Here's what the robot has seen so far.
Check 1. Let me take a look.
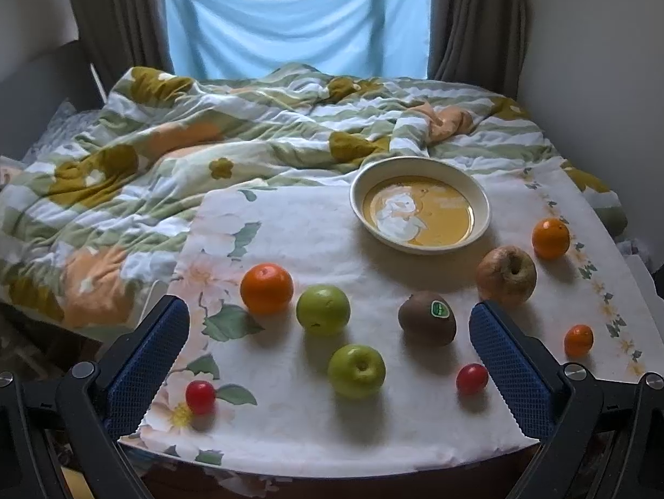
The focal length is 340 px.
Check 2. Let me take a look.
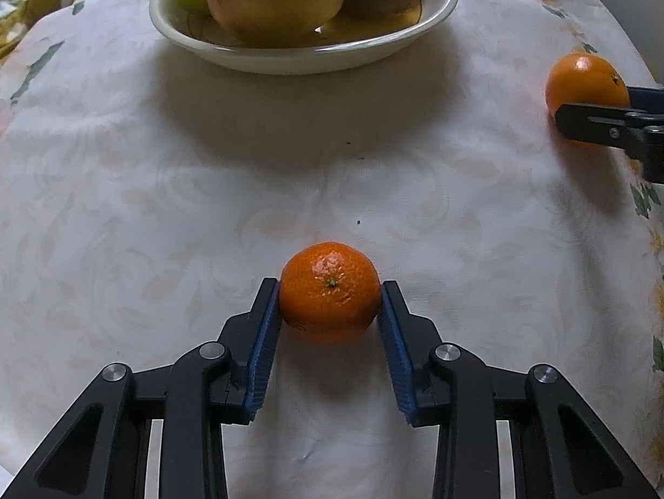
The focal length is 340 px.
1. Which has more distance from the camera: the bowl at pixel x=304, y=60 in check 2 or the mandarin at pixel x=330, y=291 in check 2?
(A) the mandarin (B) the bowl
B
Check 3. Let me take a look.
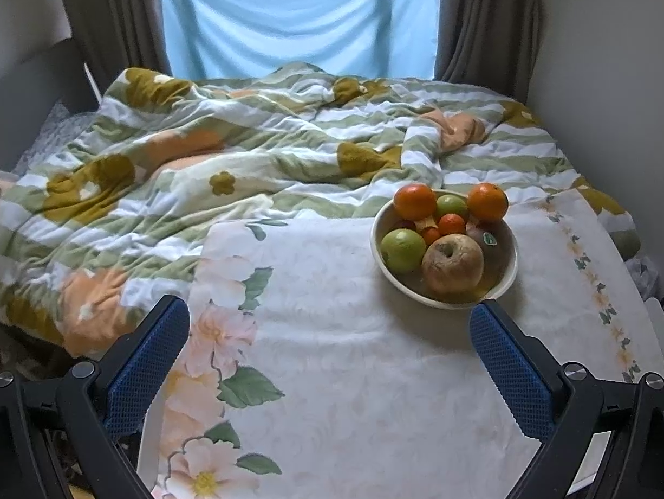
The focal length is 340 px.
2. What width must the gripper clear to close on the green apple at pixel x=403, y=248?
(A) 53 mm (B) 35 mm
A
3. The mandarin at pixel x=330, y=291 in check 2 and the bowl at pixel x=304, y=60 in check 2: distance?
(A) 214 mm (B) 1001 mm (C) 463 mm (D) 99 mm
D
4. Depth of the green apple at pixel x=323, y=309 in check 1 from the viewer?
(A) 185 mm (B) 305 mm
B
